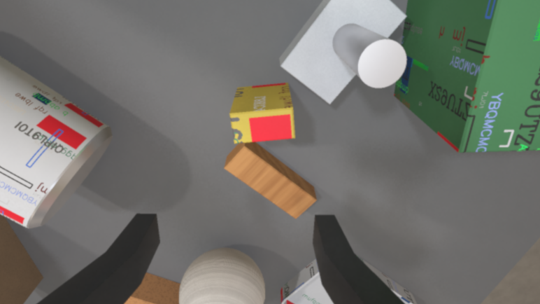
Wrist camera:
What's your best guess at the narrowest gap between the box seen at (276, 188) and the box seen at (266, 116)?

1.7 centimeters

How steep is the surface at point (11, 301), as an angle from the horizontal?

90 deg

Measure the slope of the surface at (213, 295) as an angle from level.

50 deg

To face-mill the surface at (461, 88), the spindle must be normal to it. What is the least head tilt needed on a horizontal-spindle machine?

0 deg

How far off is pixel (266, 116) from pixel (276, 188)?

7.3 centimeters

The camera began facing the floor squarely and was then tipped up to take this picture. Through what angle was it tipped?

27 deg

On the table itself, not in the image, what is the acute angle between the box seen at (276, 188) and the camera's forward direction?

49 deg

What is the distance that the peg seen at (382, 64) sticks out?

5.8 centimeters

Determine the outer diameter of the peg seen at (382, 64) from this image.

1.9 centimeters

